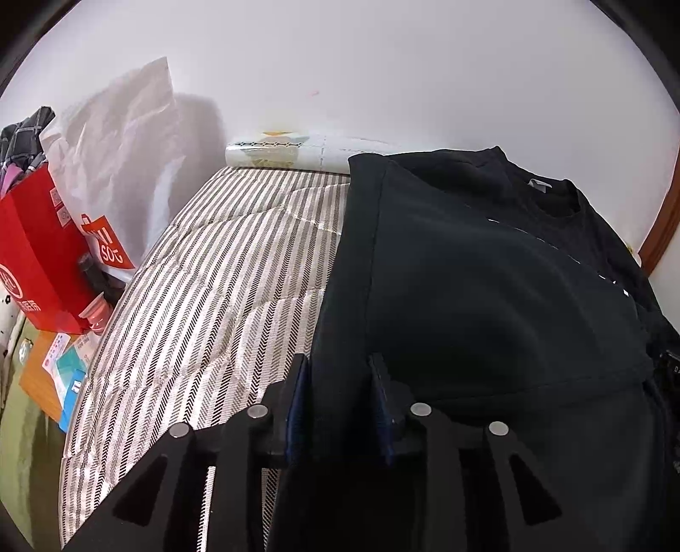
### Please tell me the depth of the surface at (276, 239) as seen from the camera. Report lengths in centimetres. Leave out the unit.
18.7

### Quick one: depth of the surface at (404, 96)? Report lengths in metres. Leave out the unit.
0.237

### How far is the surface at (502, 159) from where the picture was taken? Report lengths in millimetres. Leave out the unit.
247

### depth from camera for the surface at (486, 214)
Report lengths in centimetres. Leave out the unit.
22.8

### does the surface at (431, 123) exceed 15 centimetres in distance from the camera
yes

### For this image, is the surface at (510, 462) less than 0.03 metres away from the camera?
no

